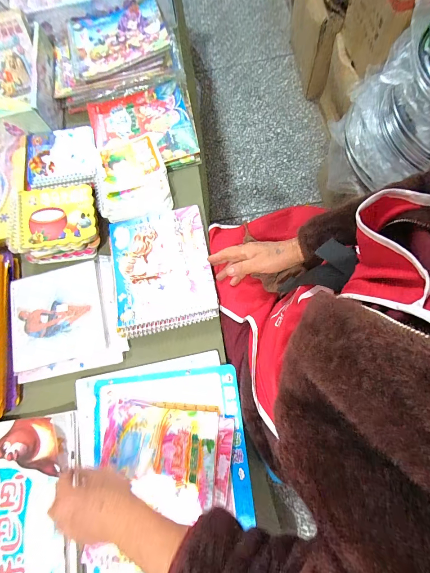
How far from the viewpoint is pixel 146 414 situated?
0.449m

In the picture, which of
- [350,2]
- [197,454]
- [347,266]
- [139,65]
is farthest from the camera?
[350,2]

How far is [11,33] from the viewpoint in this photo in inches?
23.80

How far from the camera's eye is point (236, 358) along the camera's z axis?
47.5 centimetres

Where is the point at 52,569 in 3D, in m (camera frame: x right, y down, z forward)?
(-0.247, 0.430, 0.415)

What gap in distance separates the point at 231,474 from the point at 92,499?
21.2cm

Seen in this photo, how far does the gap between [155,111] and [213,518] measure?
2.463ft

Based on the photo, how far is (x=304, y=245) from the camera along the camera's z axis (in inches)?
16.51

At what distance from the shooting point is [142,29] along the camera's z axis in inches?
24.32

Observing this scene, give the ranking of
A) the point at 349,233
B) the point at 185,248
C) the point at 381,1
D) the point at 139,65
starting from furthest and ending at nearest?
1. the point at 381,1
2. the point at 139,65
3. the point at 185,248
4. the point at 349,233

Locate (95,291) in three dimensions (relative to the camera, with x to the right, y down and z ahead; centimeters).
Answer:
(-22.8, 0.9, 51.9)

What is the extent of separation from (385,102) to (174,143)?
2.019 feet

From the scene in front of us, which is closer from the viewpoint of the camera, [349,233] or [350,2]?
[349,233]

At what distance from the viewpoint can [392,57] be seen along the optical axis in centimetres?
67.6

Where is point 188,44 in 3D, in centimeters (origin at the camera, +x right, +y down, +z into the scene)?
(-12.4, -114.3, 128.8)

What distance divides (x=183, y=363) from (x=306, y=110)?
50.39 inches

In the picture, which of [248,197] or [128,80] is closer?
[128,80]

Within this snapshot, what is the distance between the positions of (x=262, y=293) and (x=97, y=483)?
0.358 metres

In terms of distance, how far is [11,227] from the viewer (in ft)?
1.692

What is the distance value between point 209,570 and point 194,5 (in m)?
2.071

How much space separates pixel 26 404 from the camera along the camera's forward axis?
0.498 m

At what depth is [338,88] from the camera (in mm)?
939

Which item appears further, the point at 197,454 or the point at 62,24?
the point at 62,24
